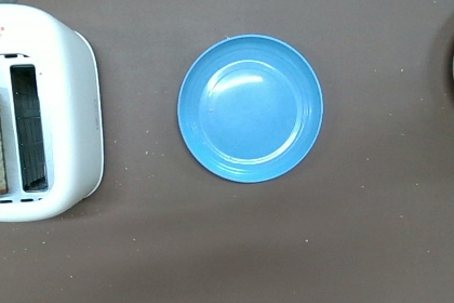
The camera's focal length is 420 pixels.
Where is the toaster vertically in the frame compared to the blue plate at (250, 110), up or down?

up

To put the blue plate at (250, 110) where the toaster is, should it go right or left in the photo?

left

Is the blue plate at (250, 110) broader than 10 centimeters? True or false?

true

